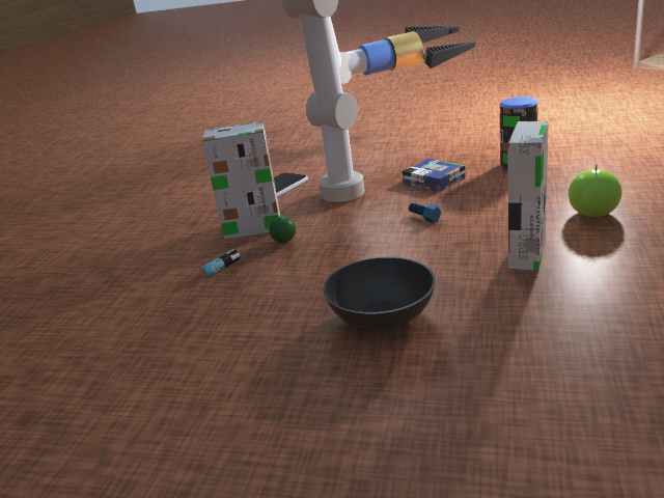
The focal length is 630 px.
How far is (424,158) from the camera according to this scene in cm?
128.5

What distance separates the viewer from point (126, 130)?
1.822 m

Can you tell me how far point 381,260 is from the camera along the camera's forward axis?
32.50 inches

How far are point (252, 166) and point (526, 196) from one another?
16.88 inches

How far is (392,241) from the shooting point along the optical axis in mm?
969

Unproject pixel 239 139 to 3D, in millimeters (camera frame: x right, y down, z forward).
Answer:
(-144, -170, 982)

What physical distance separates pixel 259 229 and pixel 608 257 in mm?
532

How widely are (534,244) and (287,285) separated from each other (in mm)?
336

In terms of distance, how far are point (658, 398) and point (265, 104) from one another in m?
1.499

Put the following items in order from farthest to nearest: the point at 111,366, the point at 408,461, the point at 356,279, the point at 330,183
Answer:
the point at 330,183 → the point at 356,279 → the point at 111,366 → the point at 408,461

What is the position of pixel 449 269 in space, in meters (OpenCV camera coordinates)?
(0.162, 0.028, 0.871)

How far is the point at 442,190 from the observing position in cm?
112.1

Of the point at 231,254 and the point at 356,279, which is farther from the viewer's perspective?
the point at 231,254

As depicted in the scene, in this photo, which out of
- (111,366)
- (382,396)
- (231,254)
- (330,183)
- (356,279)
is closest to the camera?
(382,396)

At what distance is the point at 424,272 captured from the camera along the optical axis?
78.8 centimetres

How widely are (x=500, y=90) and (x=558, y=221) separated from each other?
0.823 metres

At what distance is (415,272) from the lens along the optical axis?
80.4 cm

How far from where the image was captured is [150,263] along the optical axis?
1.010 m

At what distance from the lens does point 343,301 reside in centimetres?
80.0

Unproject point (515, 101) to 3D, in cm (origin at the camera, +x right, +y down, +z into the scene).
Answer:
(32.6, -26.3, 113.0)

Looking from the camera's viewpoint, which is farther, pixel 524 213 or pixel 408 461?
pixel 524 213

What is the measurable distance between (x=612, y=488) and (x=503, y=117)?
74.9 cm

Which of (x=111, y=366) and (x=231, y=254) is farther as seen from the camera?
(x=231, y=254)
